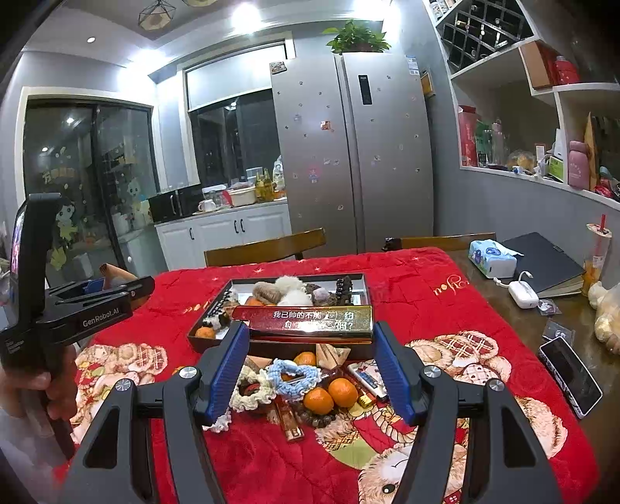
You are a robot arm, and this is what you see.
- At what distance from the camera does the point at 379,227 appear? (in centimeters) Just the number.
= 138.6
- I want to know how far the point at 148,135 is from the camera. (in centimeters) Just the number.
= 181.0
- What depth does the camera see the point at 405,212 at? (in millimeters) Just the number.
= 1337
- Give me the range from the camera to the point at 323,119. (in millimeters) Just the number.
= 1163
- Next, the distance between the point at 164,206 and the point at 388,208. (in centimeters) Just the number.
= 181.8
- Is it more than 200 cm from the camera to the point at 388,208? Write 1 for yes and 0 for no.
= 0
